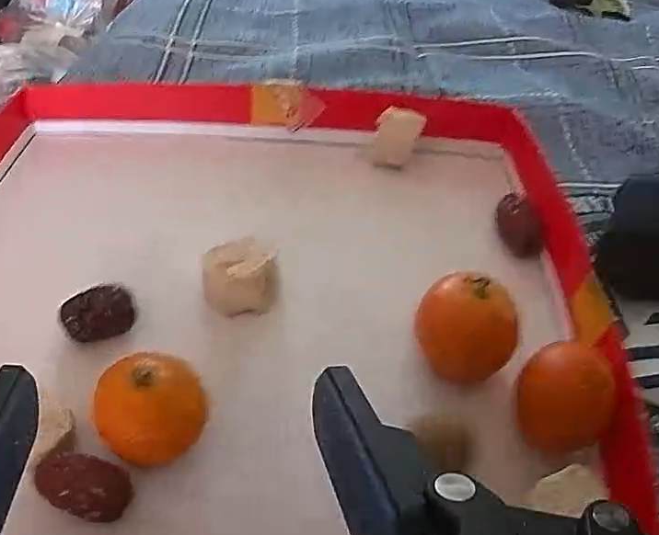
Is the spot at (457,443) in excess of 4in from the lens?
Yes
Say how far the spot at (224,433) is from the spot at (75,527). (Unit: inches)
2.0in
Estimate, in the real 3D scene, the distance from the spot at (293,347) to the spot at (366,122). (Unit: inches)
5.2in
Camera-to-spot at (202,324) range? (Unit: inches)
7.6in
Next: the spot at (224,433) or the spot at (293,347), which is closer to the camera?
The spot at (224,433)
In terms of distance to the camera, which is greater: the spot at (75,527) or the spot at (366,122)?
The spot at (366,122)
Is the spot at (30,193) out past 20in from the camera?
No
